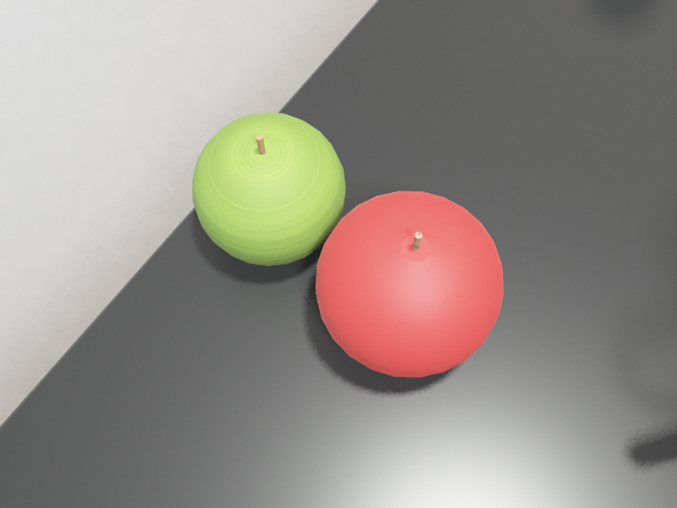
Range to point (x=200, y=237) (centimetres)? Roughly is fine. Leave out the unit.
32
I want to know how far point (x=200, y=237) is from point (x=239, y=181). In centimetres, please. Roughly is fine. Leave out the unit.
6
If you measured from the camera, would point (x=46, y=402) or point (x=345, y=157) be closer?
point (x=46, y=402)
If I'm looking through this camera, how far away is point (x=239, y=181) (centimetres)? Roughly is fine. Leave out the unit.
27
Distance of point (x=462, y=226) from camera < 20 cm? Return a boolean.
false
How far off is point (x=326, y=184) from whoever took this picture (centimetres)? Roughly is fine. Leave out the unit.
28
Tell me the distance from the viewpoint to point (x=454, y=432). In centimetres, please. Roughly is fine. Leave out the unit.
29
